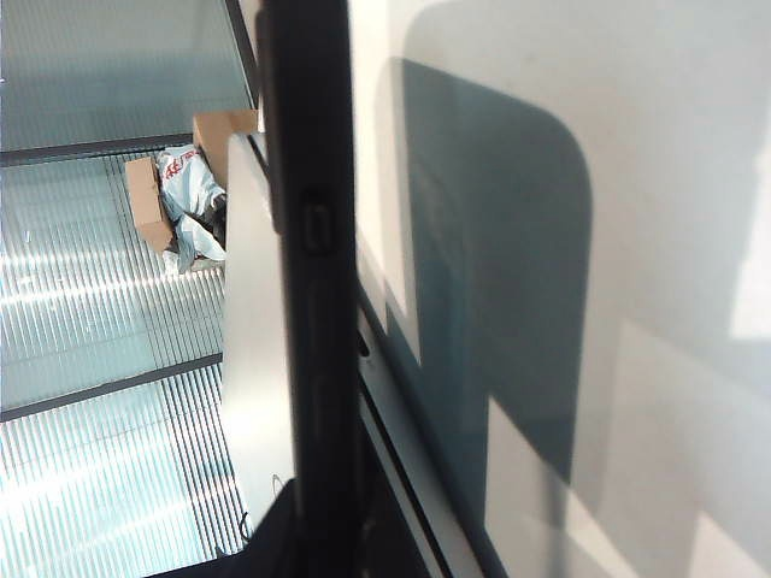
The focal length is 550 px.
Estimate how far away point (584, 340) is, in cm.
9.9
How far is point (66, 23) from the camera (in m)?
2.21
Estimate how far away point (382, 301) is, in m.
0.17
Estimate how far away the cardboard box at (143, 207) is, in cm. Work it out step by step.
True size ≈ 10.3 cm
Edges: (132, 210), (161, 203)
Apparent size = sqrt((161 - 132)^2 + (210 - 203)^2) = 30 px
Distance from the camera = focal length * true size / apparent size = 550 * 10.3 / 30 = 188.8 cm
